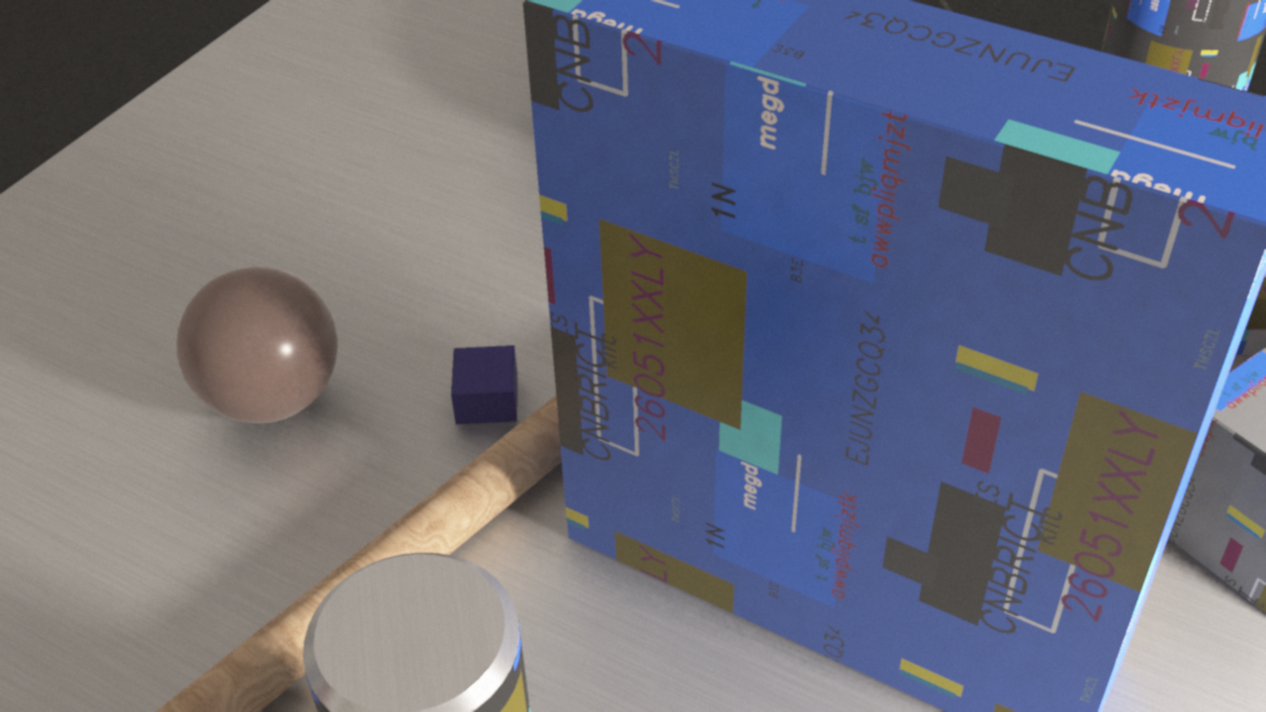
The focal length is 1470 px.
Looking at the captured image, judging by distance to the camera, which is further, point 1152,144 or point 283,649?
point 283,649

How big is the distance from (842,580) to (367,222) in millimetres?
358

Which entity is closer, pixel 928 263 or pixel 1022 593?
pixel 928 263

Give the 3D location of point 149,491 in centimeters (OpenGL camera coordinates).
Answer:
(-21.4, -6.0, -65.1)

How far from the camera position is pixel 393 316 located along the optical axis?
2.394 ft

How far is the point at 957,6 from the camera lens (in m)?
2.153

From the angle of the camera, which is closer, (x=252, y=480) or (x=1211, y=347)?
(x=1211, y=347)

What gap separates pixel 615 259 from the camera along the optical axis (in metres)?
0.498

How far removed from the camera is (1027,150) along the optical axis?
386 mm

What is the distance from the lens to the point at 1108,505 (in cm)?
45.0

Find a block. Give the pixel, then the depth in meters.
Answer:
[485, 385], 0.664 meters

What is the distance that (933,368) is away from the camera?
0.452 meters

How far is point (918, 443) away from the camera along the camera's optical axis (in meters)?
0.477

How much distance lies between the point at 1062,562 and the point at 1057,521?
18 mm

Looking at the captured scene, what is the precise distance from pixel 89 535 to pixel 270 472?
80 mm

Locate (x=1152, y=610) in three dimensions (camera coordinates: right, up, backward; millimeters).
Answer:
(210, -103, -594)

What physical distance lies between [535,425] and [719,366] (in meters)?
0.156

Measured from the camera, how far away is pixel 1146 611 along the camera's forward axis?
593mm
